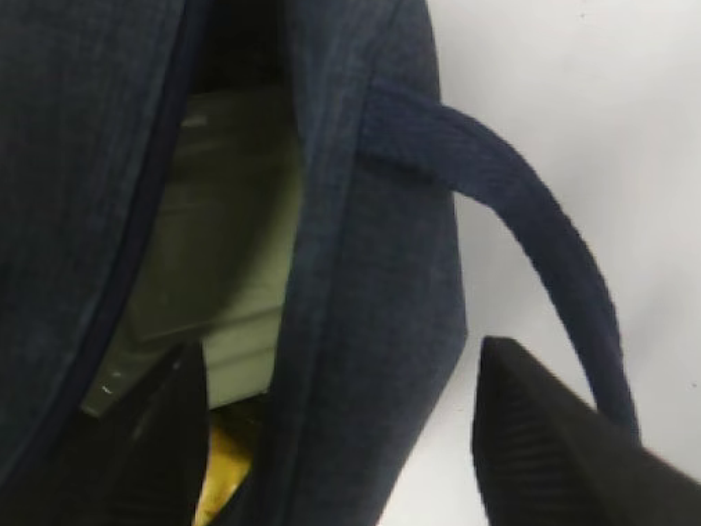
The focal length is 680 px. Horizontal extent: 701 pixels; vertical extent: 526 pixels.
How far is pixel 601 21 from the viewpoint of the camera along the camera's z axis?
0.338 metres

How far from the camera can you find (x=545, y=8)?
34.3 cm

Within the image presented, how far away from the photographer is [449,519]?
0.295m

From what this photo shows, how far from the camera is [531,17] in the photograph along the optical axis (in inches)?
13.51

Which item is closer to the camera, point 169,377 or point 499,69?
point 169,377

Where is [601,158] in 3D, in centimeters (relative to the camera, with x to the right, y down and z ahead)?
(11.8, -4.9, 32.1)

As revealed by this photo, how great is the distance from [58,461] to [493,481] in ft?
0.213

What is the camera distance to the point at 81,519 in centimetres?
7.0

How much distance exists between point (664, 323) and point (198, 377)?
9.63 inches

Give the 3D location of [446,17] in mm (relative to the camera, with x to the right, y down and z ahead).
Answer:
(50, -127, 349)

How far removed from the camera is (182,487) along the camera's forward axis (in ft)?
0.343

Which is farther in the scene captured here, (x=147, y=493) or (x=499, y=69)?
(x=499, y=69)

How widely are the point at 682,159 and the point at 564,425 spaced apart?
10.54 inches

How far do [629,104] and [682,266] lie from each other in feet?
0.268

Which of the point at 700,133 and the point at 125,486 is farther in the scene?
the point at 700,133

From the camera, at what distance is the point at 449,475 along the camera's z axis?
299 mm

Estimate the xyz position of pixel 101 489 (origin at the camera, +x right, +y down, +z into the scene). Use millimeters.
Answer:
(-27, 25, 75)

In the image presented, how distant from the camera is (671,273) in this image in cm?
30.2

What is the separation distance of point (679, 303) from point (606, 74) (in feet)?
0.380

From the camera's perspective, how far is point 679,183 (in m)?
0.313

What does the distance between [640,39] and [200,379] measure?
30.4cm
